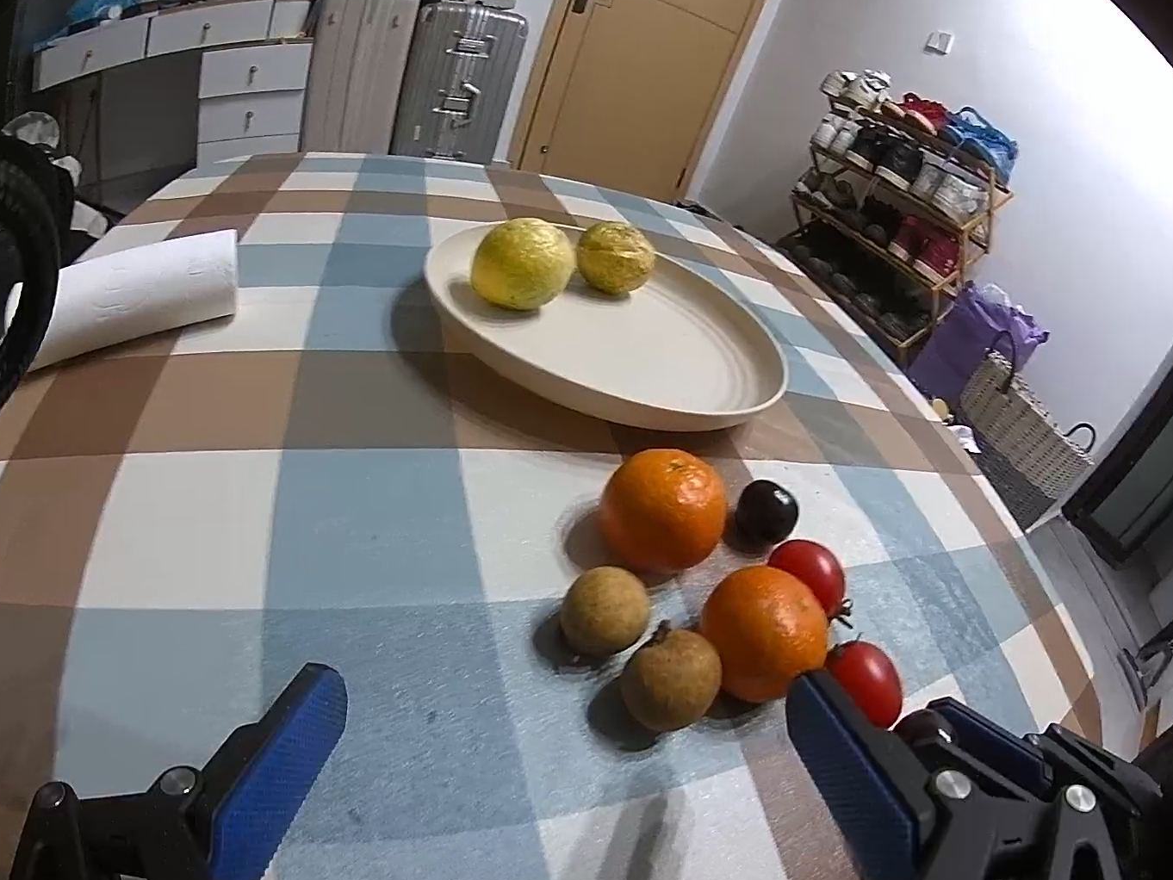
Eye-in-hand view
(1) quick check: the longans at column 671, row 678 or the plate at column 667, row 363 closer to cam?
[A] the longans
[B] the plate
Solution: A
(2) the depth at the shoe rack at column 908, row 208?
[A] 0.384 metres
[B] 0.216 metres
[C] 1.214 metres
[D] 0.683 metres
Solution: C
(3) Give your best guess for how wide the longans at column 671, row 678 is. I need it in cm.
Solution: 2.8 centimetres
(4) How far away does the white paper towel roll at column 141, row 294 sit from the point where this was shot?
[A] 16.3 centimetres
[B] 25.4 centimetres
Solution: A
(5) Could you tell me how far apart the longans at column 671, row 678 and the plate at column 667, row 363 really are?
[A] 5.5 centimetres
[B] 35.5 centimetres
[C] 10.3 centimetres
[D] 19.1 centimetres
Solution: D
